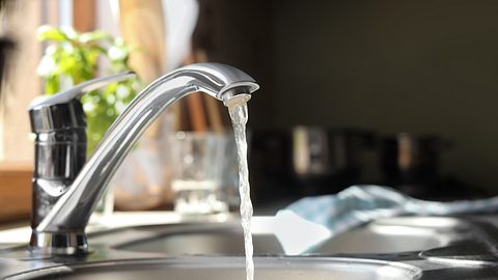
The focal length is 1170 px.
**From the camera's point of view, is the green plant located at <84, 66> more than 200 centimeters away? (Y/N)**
N.

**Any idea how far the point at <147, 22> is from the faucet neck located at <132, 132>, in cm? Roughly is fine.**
56 centimeters.

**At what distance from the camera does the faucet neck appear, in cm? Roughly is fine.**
97 centimeters.

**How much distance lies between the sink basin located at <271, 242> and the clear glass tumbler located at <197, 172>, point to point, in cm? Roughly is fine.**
24 centimeters.

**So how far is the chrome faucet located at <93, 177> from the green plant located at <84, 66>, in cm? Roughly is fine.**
31 centimeters.

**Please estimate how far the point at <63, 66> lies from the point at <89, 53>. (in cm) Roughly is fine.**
4 centimeters.

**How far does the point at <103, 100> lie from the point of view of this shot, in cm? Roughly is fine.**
127 centimeters.

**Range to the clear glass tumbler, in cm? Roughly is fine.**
147 centimeters.

